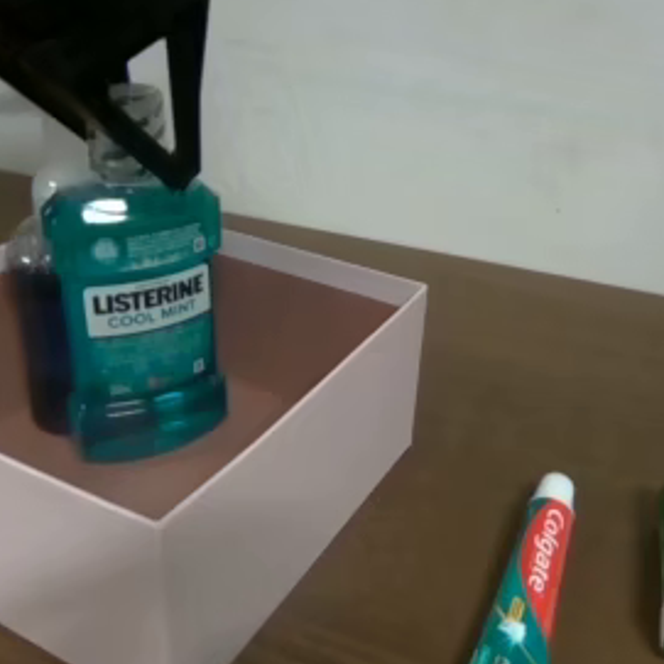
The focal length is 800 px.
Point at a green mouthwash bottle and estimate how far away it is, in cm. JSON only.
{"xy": [133, 233], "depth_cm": 33.5}
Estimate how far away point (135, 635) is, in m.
0.244
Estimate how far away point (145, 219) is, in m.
0.336
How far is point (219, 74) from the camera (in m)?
0.648
